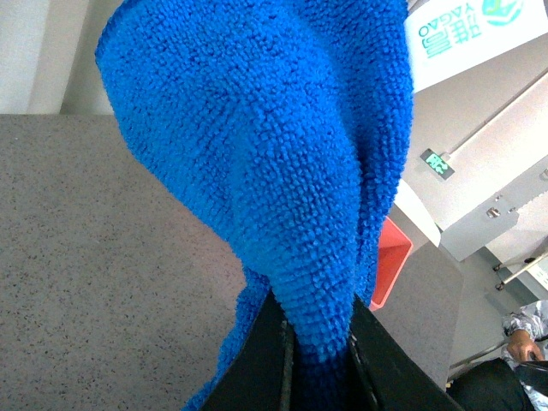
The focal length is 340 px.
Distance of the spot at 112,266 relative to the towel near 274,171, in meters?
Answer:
about 0.355 m
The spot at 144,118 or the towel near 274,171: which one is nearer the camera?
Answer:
the towel near 274,171
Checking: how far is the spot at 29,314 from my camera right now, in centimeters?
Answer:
about 29.6 cm
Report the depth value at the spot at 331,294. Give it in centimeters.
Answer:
about 7.1 cm
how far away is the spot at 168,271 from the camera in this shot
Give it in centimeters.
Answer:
about 41.1 cm
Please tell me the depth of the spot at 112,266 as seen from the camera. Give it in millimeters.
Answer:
about 373 mm
